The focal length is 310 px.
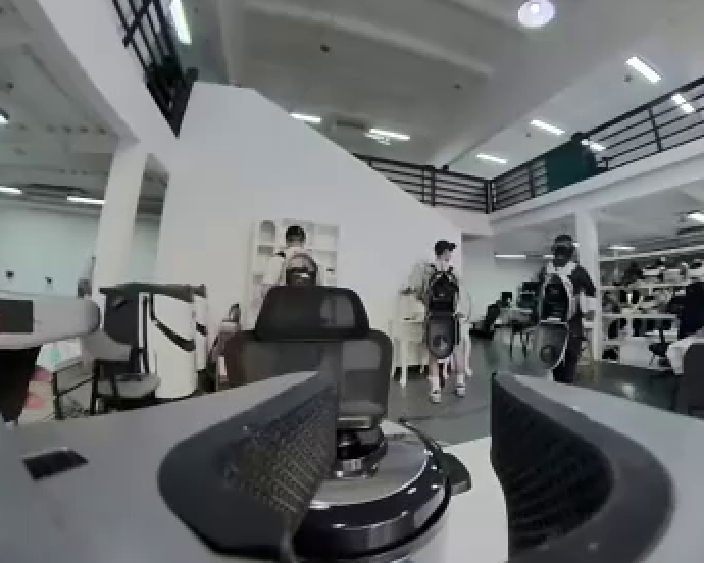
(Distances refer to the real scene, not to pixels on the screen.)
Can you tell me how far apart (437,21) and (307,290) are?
243.44 inches

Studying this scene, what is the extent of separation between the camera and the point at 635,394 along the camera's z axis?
239.4cm

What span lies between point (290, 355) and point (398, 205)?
11.419ft

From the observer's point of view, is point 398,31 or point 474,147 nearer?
point 398,31

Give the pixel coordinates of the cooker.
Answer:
[356,555]

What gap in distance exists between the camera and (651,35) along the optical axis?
250.1cm

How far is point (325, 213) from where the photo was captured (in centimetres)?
382.0

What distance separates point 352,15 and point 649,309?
7.03 metres

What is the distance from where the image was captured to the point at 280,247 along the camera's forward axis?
3.58 metres

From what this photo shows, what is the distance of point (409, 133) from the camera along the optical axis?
26.222 ft

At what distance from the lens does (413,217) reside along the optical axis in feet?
13.59

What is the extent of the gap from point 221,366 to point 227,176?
2166mm

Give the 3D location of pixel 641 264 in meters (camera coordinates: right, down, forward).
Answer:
(4.253, -0.071, 3.394)

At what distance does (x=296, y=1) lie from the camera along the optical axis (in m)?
4.35

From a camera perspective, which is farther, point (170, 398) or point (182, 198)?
point (182, 198)

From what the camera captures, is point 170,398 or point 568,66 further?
point 568,66

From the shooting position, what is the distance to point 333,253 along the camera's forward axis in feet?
12.45

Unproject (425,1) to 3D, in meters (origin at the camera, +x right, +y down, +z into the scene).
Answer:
(1.128, -4.970, 4.000)
